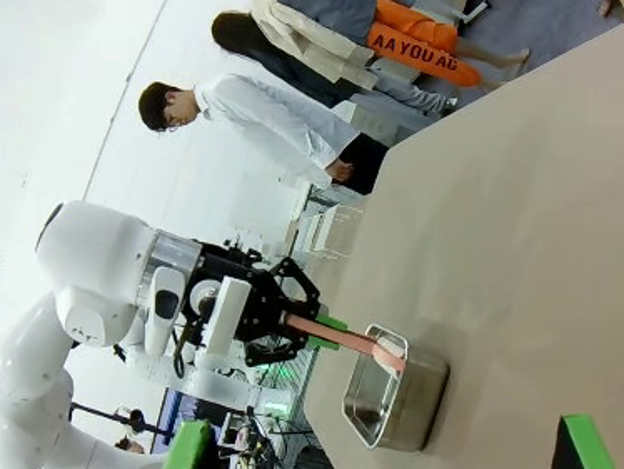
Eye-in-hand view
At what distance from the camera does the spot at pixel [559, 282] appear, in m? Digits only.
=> 0.47
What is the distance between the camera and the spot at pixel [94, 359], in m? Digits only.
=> 4.10
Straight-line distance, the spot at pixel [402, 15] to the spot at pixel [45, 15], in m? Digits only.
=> 2.70
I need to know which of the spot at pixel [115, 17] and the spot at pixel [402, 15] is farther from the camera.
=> spot at pixel [115, 17]
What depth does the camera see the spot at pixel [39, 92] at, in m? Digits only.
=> 4.00
